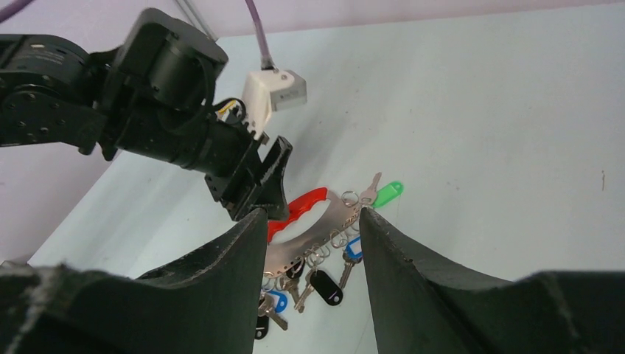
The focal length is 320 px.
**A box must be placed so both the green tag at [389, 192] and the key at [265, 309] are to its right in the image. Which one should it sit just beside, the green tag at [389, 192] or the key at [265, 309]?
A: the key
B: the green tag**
A

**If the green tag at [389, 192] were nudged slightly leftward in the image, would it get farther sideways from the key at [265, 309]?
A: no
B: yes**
A

